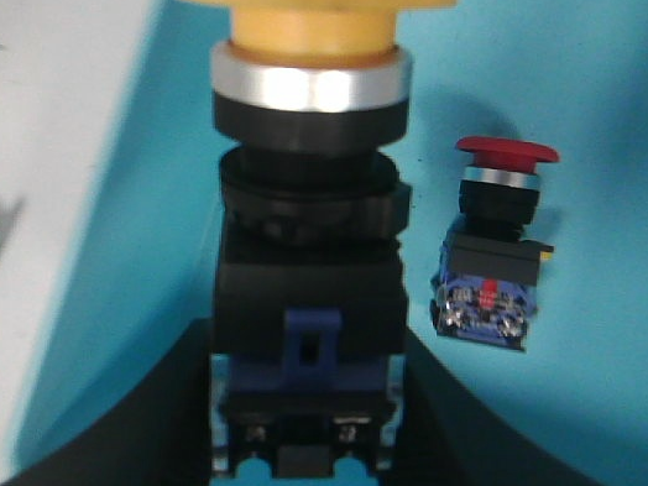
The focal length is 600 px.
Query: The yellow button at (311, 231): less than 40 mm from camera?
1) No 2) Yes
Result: 1) No
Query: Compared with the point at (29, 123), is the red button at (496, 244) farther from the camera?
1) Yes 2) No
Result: 2) No
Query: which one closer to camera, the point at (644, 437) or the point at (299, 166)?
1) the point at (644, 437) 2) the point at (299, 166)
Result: 2) the point at (299, 166)
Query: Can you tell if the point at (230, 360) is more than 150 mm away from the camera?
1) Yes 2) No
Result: 2) No
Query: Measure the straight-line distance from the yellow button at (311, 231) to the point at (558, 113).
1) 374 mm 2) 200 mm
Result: 2) 200 mm
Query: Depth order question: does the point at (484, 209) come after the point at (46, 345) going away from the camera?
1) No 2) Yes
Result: 2) Yes
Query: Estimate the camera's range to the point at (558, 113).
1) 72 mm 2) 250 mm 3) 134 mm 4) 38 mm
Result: 2) 250 mm
